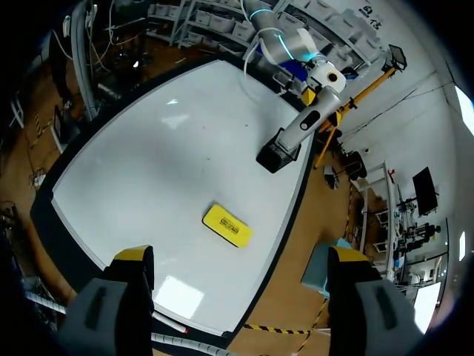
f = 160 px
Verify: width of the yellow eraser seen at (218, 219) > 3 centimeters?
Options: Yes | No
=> Yes
